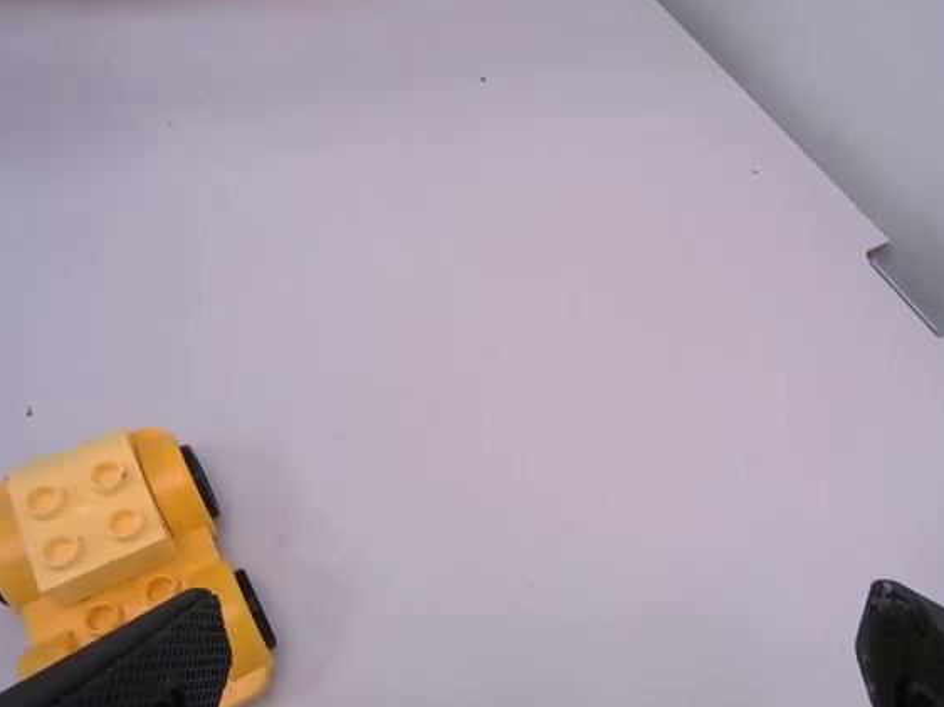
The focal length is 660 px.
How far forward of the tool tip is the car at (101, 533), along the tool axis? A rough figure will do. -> Ignoring sideways offset, the car at (101, 533) is ahead of the fingertips along the approach axis by 3 in.
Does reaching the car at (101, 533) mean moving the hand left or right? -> From the hand's current position, the car at (101, 533) is to the left.
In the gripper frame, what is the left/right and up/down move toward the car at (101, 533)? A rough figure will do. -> To line the gripper up with the car at (101, 533) in its own frame, it should move 5 in to the left and 2 in down.
